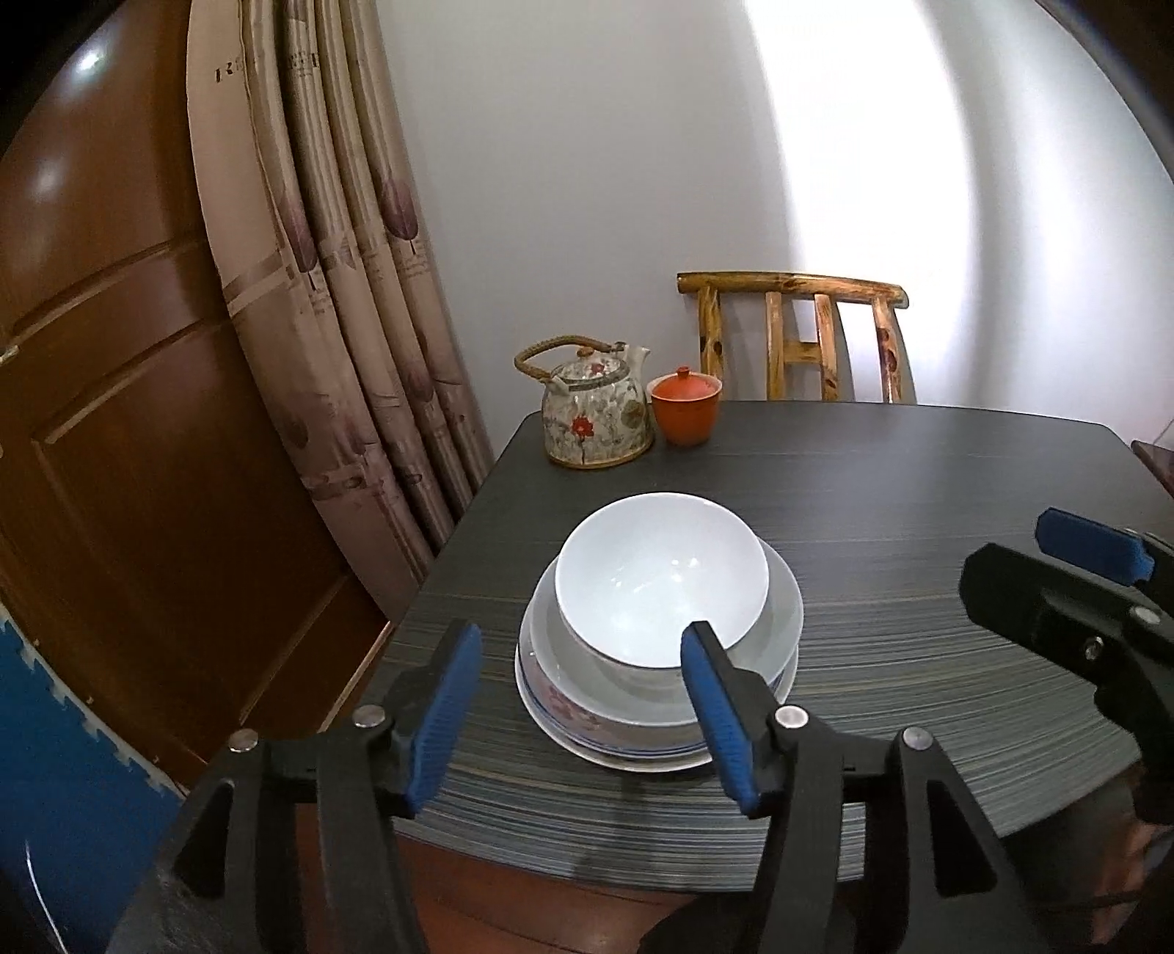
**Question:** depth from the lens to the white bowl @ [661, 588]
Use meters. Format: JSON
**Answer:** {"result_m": 0.225}

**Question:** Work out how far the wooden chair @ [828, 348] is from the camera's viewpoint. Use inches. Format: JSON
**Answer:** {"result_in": 24.7}

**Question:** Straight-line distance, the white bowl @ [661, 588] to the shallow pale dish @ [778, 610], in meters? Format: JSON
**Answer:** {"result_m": 0.065}

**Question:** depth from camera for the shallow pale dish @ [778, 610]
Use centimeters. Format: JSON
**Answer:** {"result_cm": 21.5}

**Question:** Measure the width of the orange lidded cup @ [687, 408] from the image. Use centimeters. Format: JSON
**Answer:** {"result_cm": 8.2}

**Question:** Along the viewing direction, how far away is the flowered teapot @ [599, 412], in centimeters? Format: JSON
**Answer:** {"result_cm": 47.6}

